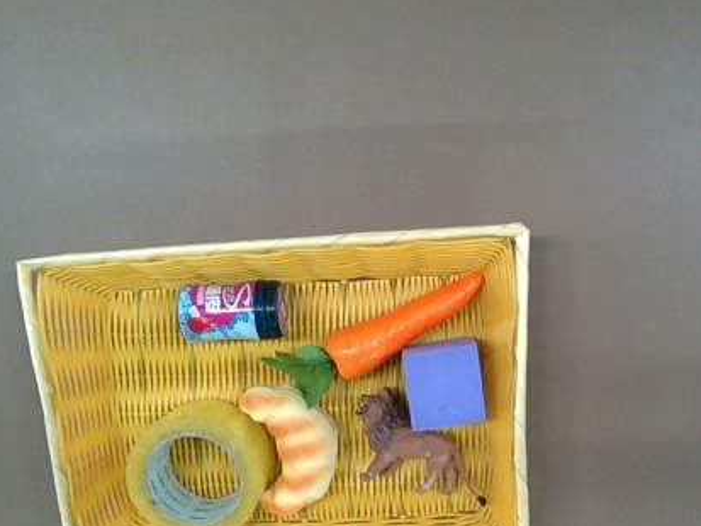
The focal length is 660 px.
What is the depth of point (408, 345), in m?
0.559
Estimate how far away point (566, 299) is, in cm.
56.5
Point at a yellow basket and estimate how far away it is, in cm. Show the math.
Pixel: (112, 358)
Edge pixels: (48, 435), (524, 401)
Size in pixels = √((524 − 48)² + (435 − 401)²) = 477 px
Actual size ≈ 38.5 cm
Distance = focal length × actual size ÷ size in pixels = 660 × 38.5 ÷ 477 = 53.3 cm
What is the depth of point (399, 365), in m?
0.567
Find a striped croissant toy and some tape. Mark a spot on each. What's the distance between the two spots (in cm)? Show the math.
Striped croissant toy: at (306, 431), depth ≈ 54.9 cm
Tape: at (192, 516), depth ≈ 56.0 cm
Offset across the image ≈ 12.4 cm
Depth offset = 56.0 − 54.9 = 1.1 cm
Distance = √(offset across the image² + depth offset²) = √(12.4² + 1.1²) = 12.4 cm
